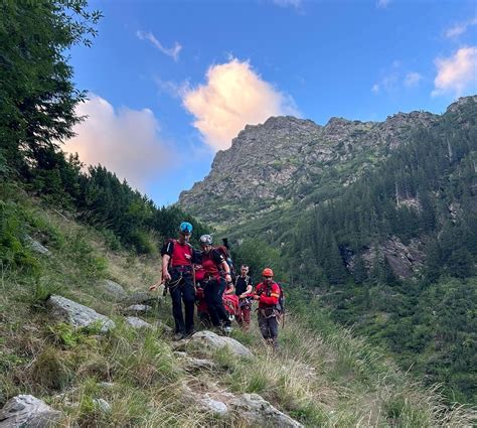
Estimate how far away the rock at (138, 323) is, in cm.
545.1
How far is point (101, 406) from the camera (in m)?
3.160
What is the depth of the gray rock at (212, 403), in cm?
369.7
